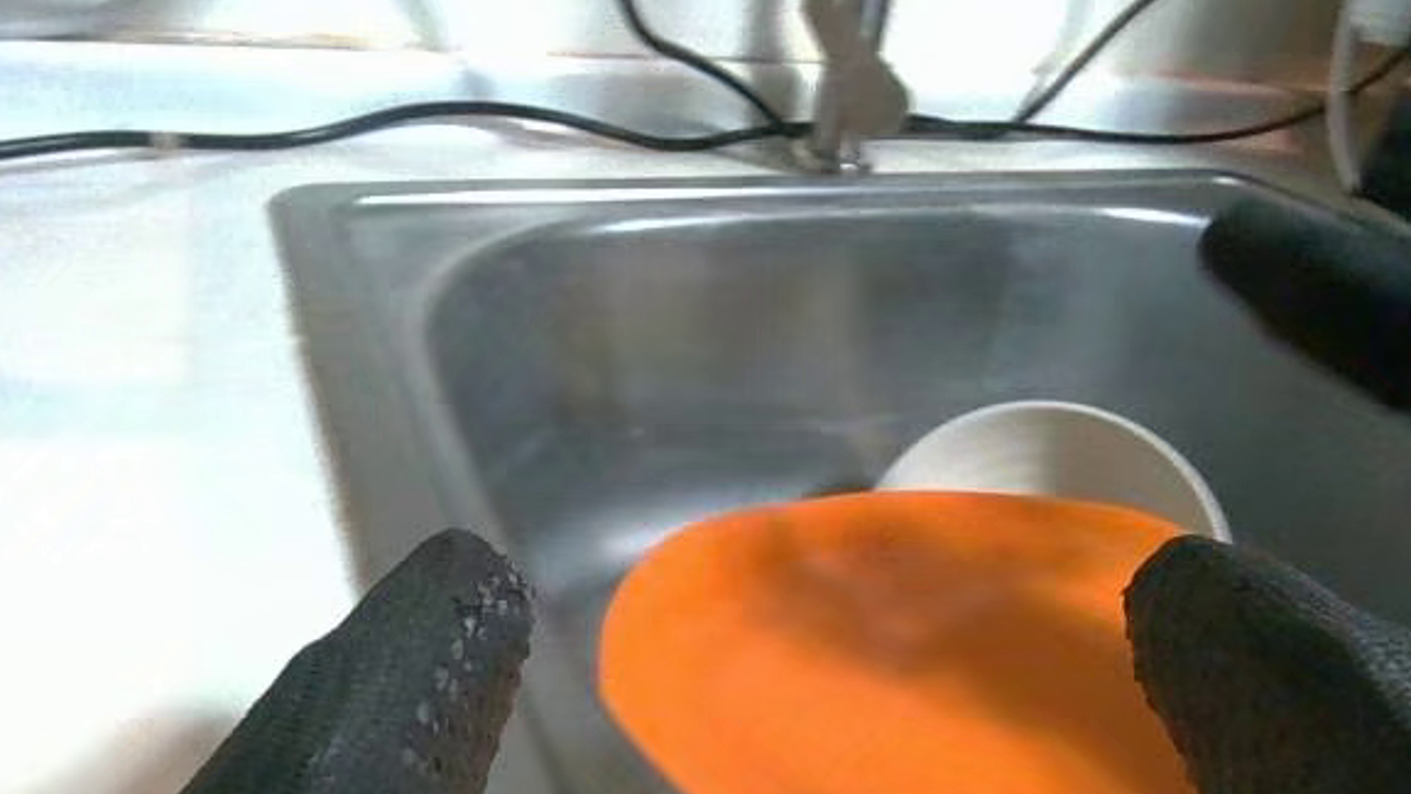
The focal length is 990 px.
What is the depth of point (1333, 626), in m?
0.076
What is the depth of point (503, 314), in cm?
38.0
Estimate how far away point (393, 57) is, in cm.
43.7
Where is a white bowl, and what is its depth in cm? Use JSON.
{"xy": [1032, 447], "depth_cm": 44.1}
